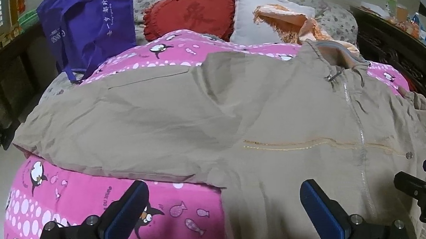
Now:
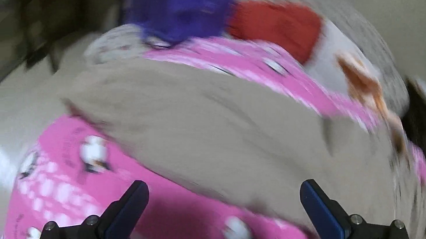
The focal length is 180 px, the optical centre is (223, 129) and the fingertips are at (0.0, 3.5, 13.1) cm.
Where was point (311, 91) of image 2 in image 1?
[200, 51]
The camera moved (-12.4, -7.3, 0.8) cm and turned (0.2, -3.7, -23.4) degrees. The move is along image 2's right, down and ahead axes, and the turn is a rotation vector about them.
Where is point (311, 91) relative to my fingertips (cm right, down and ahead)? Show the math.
Match in image 1: (200, 51)
Lens distortion: too large to triangulate
Depth ≈ 28.6 cm
Right of the camera ≈ 15.5 cm
Down from the camera ≈ -6.7 cm
Offset = (right, down, depth) - fingertips = (15.5, -6.7, 28.6) - (0.0, 3.5, 13.1) = (15.5, -10.2, 15.5) cm
Between the fingers? no
